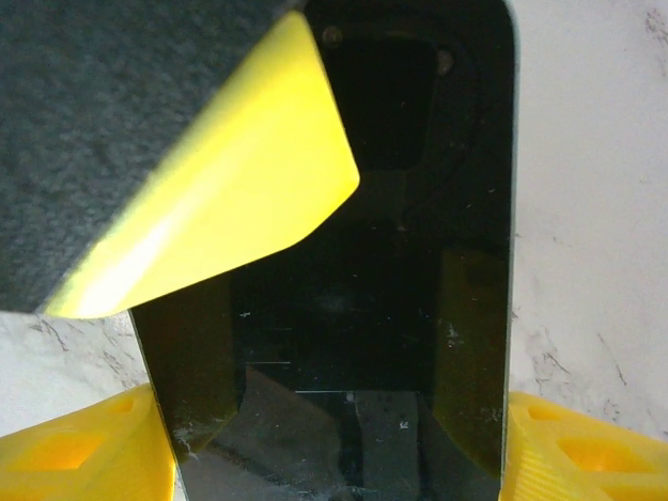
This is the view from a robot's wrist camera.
Question: From the camera, how far is the surface at (63, 435)? Round it.
Answer: 0.07 m.

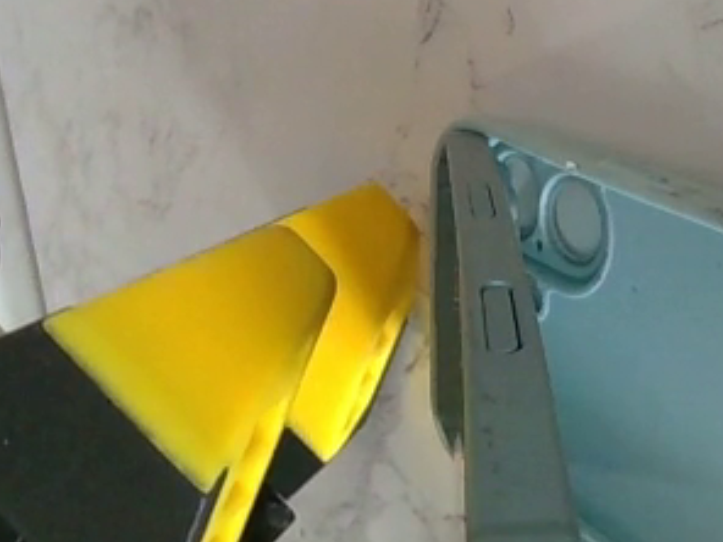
Question: From the camera, how far is the surface at (47, 267)? Round it.
Answer: 0.59 m.

